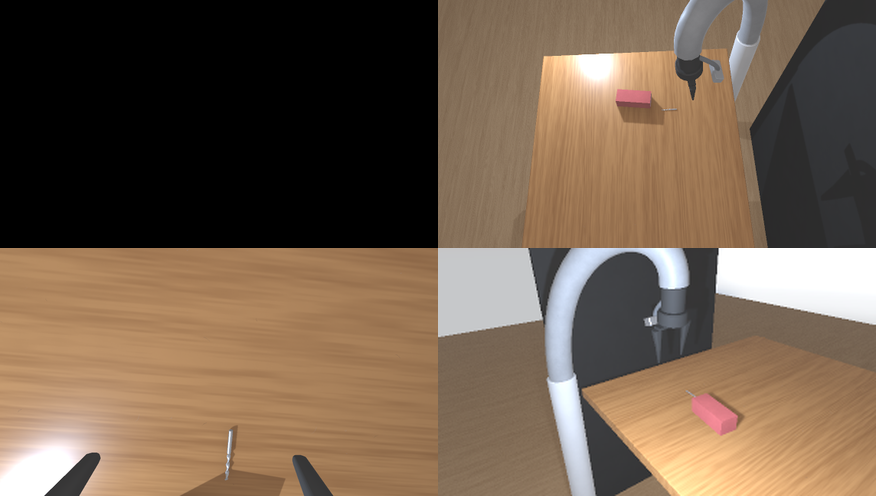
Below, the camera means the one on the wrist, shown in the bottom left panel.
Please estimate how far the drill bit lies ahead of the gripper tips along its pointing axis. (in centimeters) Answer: about 8.9 cm
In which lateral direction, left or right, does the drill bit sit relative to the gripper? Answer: right
